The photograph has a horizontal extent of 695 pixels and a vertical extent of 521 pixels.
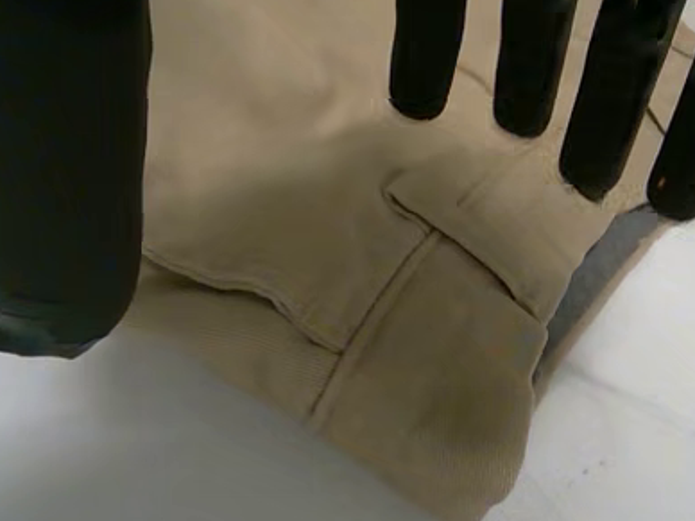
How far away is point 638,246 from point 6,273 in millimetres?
224

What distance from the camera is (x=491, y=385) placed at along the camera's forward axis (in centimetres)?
16.6

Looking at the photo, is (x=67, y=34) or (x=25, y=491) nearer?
(x=67, y=34)

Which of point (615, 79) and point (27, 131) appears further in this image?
point (615, 79)

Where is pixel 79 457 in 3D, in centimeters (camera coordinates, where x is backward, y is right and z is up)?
(-12.5, -4.6, -3.4)

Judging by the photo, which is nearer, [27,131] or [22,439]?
[27,131]

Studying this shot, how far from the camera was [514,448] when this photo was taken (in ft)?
0.524

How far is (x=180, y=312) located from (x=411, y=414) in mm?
54

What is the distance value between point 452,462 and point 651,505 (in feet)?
0.207

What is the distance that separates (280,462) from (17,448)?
46 mm

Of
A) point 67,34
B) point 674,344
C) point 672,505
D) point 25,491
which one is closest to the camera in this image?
point 67,34

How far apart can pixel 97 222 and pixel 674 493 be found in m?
0.167

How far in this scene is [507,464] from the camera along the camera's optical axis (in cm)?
15.7

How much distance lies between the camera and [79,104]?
0.226 ft

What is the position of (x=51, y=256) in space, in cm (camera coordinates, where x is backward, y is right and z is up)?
(-7.9, -3.1, 0.0)

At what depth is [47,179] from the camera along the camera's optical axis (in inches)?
2.87

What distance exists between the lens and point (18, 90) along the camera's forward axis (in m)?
0.066

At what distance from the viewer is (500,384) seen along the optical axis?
0.167 meters

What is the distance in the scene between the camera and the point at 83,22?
6.4cm

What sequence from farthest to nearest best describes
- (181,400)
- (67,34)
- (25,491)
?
1. (181,400)
2. (25,491)
3. (67,34)

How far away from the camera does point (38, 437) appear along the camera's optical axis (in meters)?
0.125

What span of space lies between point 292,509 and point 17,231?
81 mm

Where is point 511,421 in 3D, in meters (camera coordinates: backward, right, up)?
(-0.162, 0.039, -0.038)
